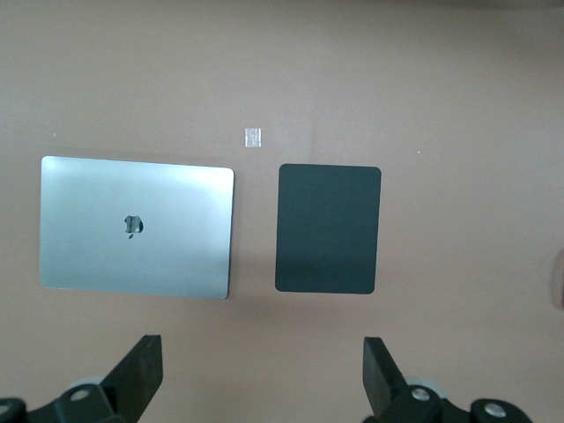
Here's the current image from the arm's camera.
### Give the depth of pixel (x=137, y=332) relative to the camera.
56.6 centimeters

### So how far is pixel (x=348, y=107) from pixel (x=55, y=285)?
55.3 centimeters

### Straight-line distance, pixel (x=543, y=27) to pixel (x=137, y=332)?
81.0 centimeters

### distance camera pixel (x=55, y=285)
55.1 centimeters

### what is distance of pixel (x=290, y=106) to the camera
53.6 centimeters

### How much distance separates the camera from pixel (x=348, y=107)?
53.6 centimeters

